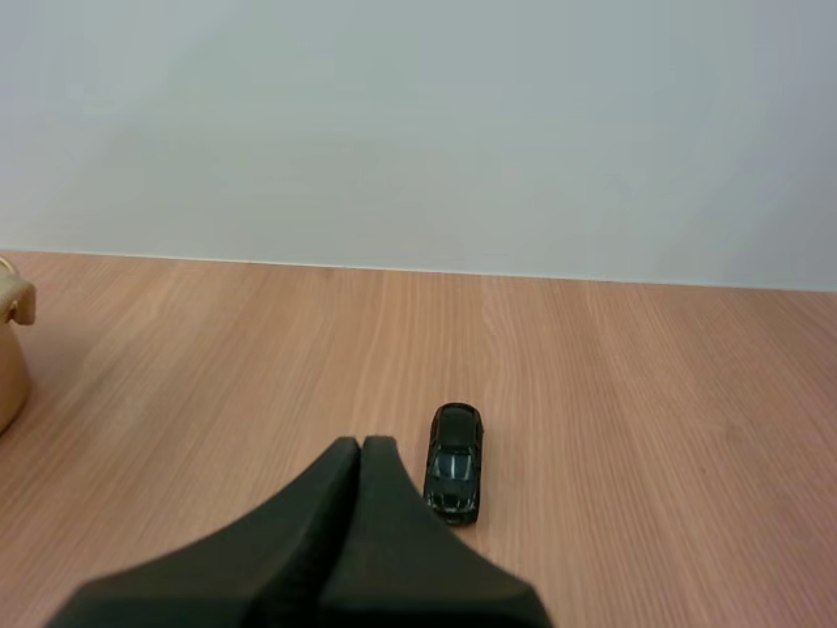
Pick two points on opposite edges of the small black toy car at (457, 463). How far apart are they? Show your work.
Real size ≈ 2.6 cm
Edge pixels: (426, 462), (480, 465)
Apparent size = √((480 - 426)² + (465 - 462)²) = 54 px
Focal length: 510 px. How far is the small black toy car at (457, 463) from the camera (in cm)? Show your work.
Distance from the camera = focal length × real size / apparent size = 510 × 2.6 / 54 = 24.6 cm
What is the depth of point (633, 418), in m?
0.298
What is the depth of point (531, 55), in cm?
32.8
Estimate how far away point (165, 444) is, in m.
0.276
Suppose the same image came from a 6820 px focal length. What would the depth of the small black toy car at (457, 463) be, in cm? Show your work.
Distance from the camera = focal length × real size / apparent size = 6820 × 2.6 / 54 = 328.4 cm
